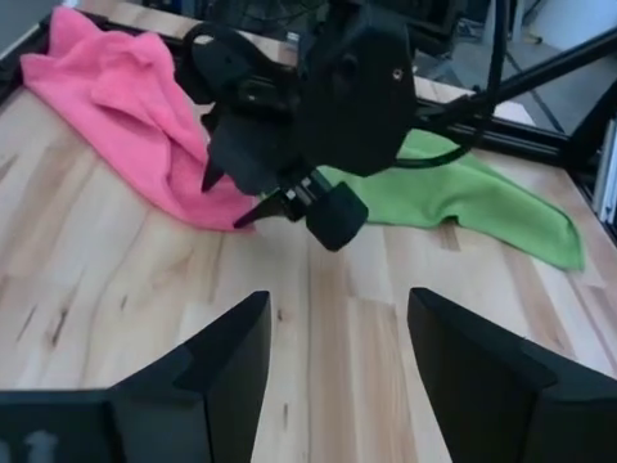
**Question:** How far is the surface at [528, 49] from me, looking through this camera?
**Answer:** 379.5 centimetres

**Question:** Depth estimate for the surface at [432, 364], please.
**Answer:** 9.1 centimetres

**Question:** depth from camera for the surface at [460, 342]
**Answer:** 7.8 centimetres

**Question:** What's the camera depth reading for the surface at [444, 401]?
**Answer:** 8.6 centimetres

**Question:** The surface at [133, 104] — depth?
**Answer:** 43.0 centimetres

